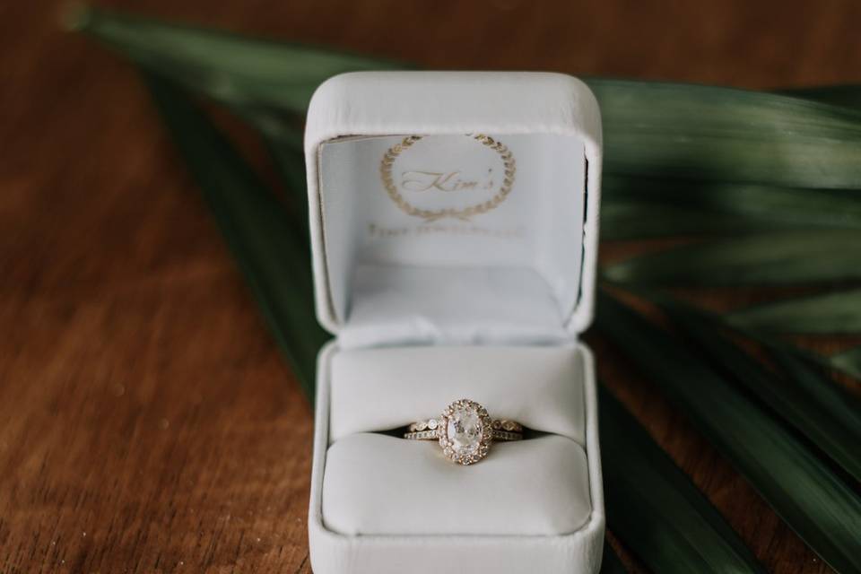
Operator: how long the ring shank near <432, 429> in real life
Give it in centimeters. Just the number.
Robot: 1.9
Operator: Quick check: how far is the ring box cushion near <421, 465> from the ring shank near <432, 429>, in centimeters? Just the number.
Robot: 0.7
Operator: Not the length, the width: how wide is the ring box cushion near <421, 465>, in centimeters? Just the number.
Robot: 4.1
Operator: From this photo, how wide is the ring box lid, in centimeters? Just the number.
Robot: 4.9
